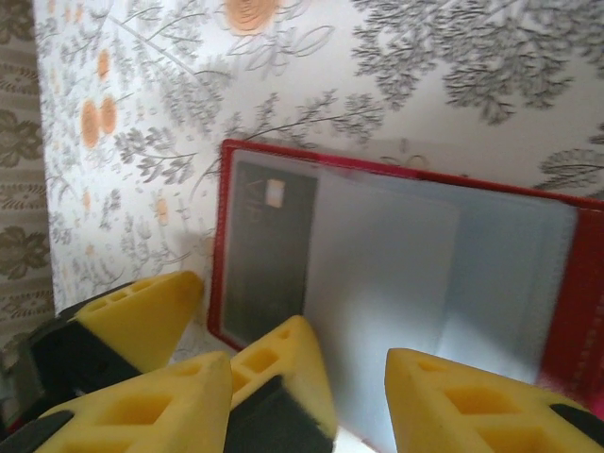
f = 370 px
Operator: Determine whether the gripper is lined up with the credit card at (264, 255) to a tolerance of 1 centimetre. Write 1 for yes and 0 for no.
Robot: 0
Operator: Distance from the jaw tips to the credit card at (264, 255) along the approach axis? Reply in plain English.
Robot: In the pointing direction, the distance still to close between the jaws and the credit card at (264, 255) is 7.7 centimetres.
